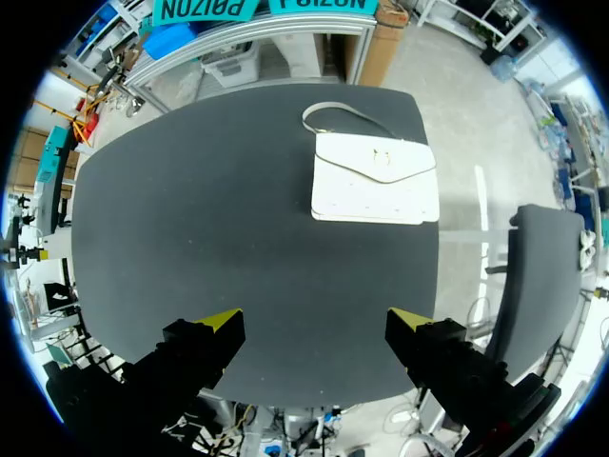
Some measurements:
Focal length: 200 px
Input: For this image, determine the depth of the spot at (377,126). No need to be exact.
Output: roughly 0.33 m
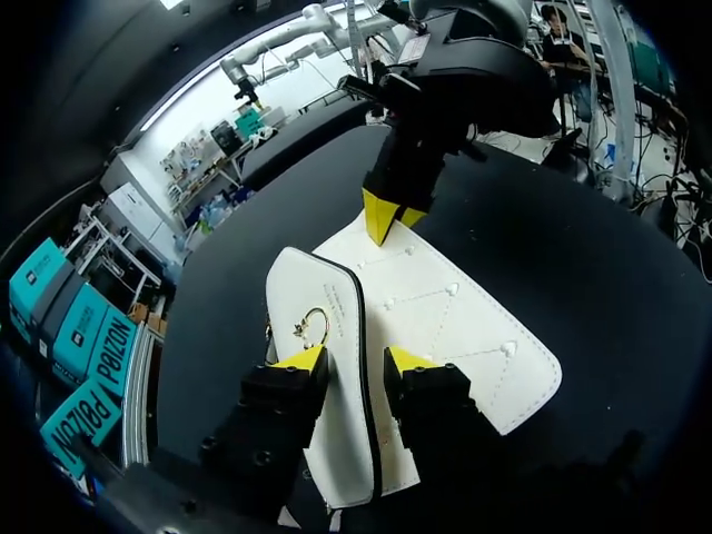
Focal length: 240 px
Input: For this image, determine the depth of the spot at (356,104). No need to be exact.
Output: roughly 0.95 m
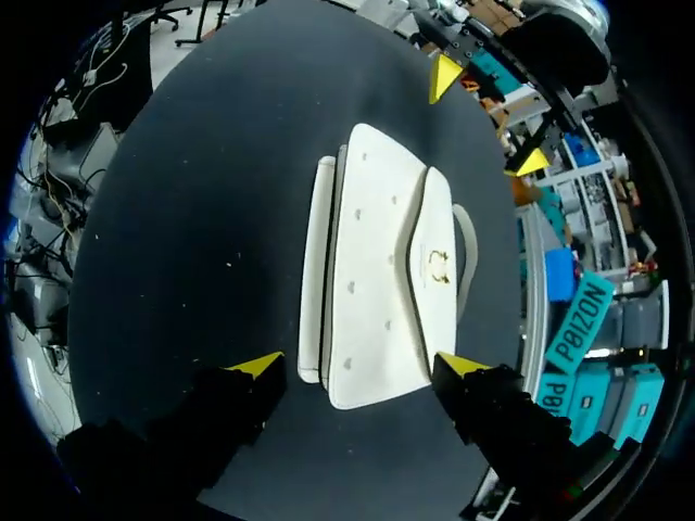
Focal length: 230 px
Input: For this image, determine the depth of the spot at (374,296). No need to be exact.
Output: roughly 0.14 m
